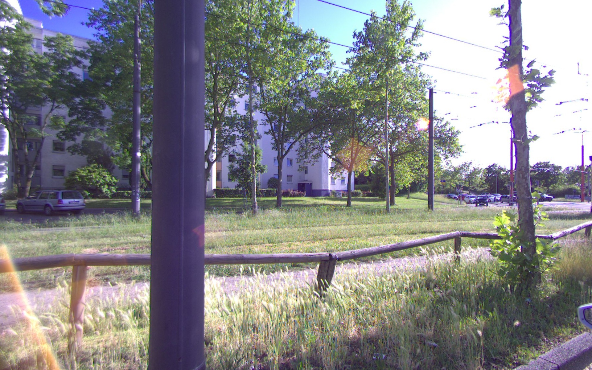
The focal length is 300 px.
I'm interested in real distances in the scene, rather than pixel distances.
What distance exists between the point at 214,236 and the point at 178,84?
6712mm

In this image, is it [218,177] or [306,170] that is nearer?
[218,177]

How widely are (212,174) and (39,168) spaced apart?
18.7 meters

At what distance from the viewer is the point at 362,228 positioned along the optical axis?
1015cm

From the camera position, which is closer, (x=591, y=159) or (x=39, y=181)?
(x=591, y=159)

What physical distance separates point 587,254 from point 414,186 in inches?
2517

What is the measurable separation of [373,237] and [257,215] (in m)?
5.17

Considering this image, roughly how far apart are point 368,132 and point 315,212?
2283 cm

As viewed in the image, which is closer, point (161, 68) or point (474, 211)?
point (161, 68)

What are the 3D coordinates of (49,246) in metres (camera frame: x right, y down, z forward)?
(-5.32, 1.22, 6.50)

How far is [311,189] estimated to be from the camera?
173 ft

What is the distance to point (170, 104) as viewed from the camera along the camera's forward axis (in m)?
1.82

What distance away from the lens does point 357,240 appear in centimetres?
797

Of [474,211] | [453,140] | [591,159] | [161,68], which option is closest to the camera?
[161,68]

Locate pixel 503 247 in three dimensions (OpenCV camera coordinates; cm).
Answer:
(307, 87, 456)

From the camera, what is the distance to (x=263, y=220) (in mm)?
12073

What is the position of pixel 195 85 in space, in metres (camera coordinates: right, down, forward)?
(-0.65, -0.62, 1.92)

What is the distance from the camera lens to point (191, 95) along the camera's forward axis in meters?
1.92

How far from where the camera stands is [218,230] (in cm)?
986

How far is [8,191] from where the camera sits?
28846 millimetres

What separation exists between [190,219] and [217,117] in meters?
11.8

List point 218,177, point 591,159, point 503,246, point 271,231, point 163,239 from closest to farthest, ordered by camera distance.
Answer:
point 503,246 → point 163,239 → point 271,231 → point 591,159 → point 218,177

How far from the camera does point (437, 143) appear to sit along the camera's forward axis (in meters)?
34.8
